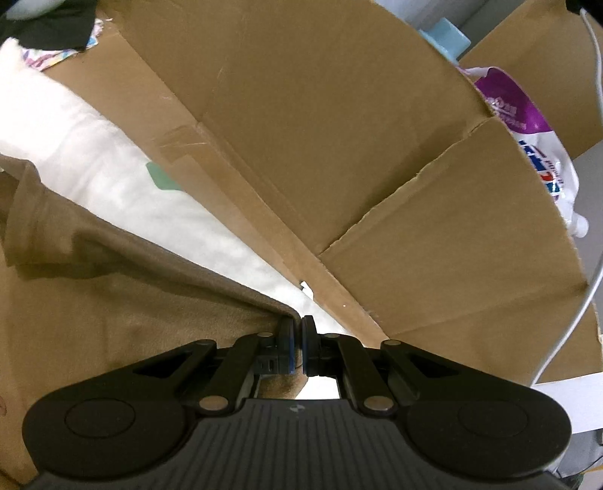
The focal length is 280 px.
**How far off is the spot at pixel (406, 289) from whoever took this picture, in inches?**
9.5

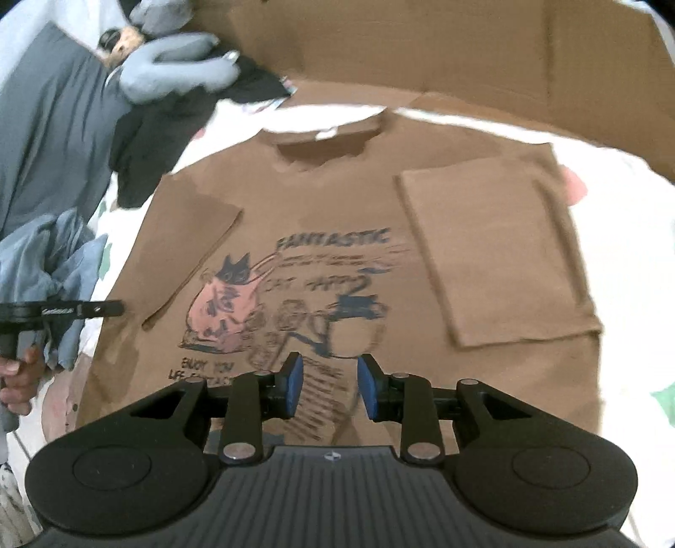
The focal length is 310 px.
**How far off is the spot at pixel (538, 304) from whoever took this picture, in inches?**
8.3

